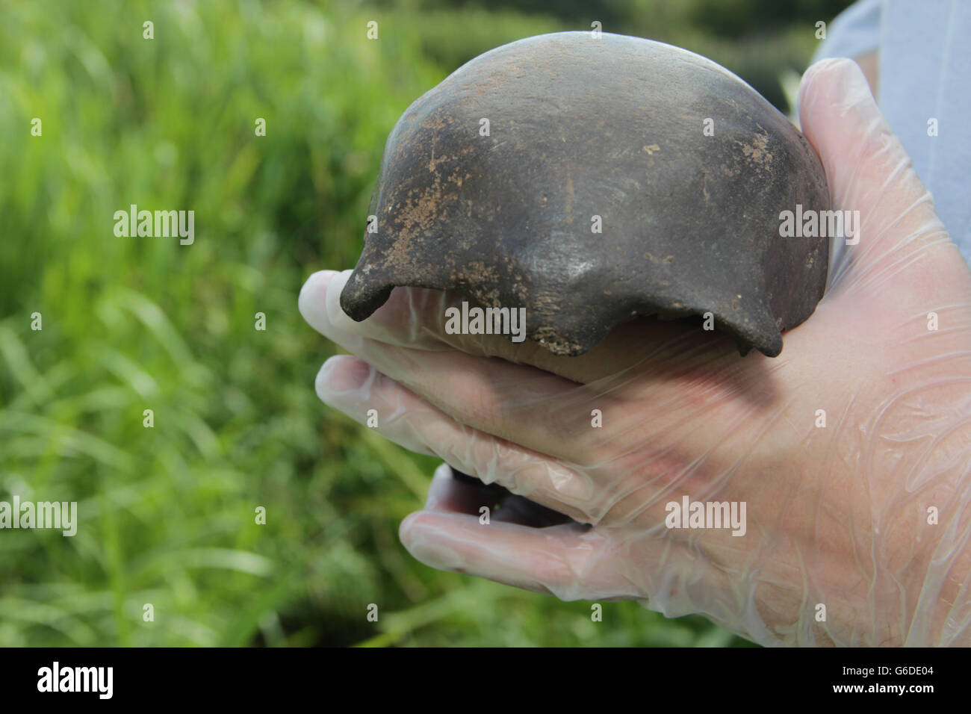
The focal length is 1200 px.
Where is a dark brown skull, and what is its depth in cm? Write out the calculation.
Location: (605, 176)
Opposite edges: (379, 180), (826, 207)
Apparent span = √((826 - 379)² + (207 - 180)²) = 448 px
True span ≈ 12.3 cm
Distance = focal length × true span / apparent span = 1200 × 12.3 / 448 = 32.9 cm
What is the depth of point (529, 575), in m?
0.432
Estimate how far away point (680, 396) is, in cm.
38.2
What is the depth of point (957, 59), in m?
0.437
